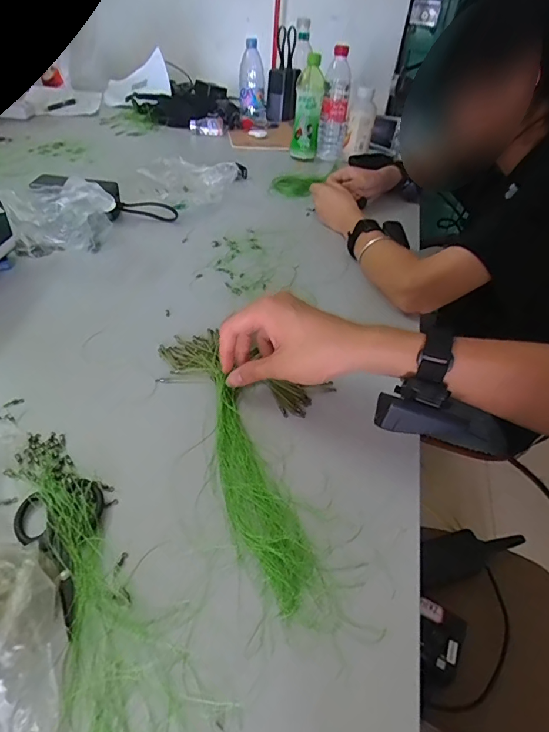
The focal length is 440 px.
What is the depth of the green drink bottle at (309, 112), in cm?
103.4
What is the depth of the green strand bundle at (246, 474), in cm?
41.0
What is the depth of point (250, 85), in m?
1.255
